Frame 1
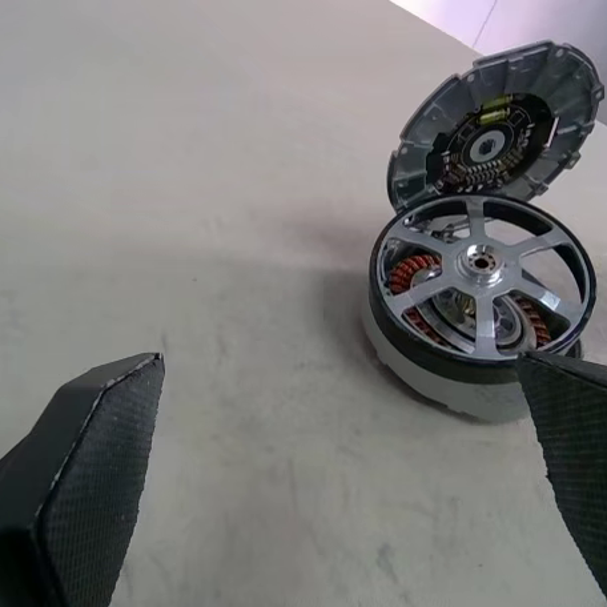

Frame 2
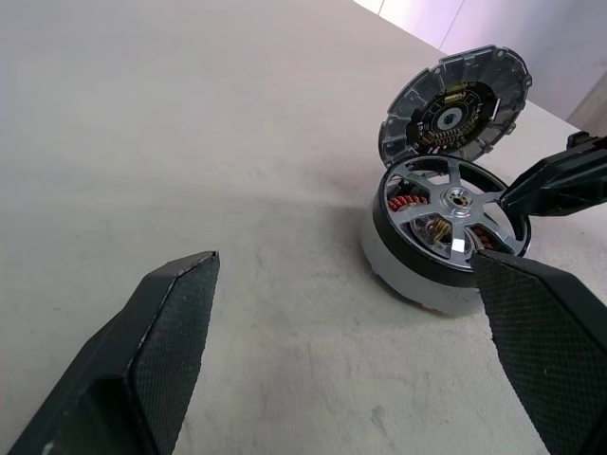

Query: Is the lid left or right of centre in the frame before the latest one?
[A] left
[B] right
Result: [B]
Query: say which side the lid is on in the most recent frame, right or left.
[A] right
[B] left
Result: [A]
